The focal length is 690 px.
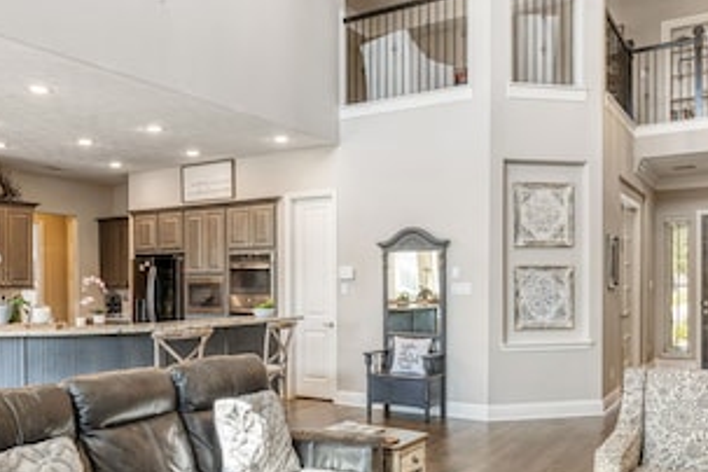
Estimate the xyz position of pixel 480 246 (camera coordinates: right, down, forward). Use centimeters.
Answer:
(117, 11, 659)

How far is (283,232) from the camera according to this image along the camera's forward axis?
7.98 metres

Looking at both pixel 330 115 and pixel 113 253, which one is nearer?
pixel 330 115

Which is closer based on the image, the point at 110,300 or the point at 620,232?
the point at 620,232

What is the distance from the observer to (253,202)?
8230 millimetres

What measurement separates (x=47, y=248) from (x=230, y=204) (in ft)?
12.4

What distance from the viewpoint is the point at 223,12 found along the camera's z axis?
5.99 metres

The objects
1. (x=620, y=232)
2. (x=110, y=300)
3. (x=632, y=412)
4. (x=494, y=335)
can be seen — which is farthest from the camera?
(x=110, y=300)

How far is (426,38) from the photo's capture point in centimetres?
886

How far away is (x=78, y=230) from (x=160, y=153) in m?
2.96

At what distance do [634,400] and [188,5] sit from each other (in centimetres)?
435

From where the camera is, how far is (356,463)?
3.21 metres

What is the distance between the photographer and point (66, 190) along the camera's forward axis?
10.0 meters

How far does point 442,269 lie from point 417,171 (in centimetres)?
103

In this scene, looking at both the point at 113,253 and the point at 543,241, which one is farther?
the point at 113,253

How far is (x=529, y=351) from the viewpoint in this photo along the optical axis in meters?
6.60

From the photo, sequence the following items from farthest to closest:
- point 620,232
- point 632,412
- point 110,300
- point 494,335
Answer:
point 110,300, point 620,232, point 494,335, point 632,412

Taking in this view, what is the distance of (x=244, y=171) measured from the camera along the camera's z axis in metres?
8.37

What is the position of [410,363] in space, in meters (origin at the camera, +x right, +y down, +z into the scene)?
(0.53, 1.23, 6.62)

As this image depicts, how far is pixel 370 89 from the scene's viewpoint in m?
7.65

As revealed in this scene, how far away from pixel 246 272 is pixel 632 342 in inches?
197

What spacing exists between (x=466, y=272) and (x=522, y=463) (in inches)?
84.2

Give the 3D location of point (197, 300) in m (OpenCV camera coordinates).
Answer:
(-1.99, 0.83, 8.66)
